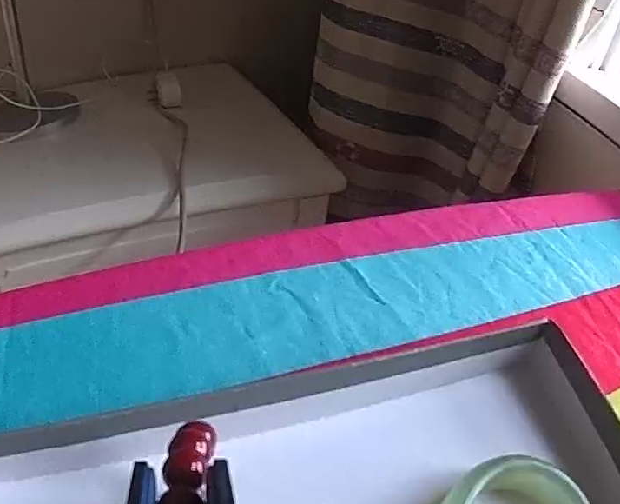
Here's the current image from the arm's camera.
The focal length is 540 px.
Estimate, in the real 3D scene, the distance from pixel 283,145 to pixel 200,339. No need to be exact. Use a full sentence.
A straight line from pixel 283,145 to pixel 200,339 would be 19in long.

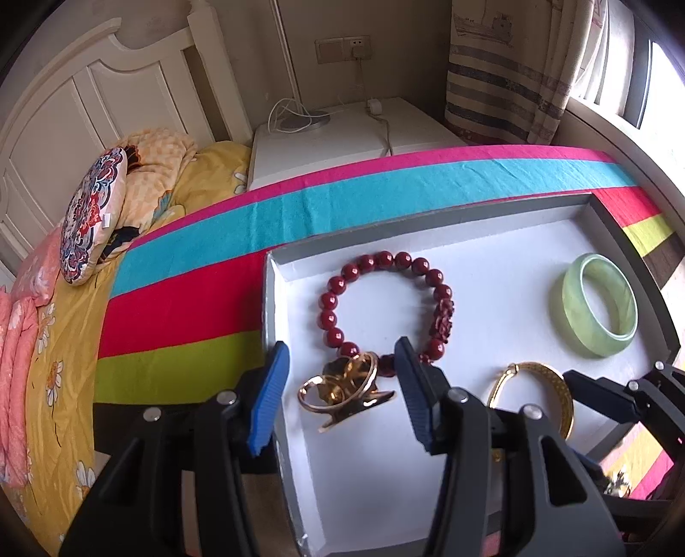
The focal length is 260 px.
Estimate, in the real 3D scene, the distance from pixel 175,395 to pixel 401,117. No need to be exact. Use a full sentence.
A straight line from pixel 175,395 to pixel 401,117 would be 31in long.

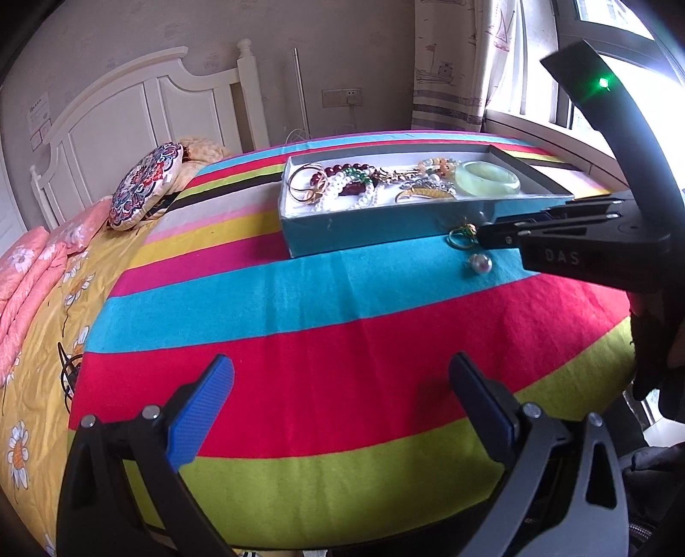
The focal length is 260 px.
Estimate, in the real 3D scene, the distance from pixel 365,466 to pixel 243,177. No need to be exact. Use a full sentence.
A straight line from pixel 365,466 to pixel 243,177 would be 16in long.

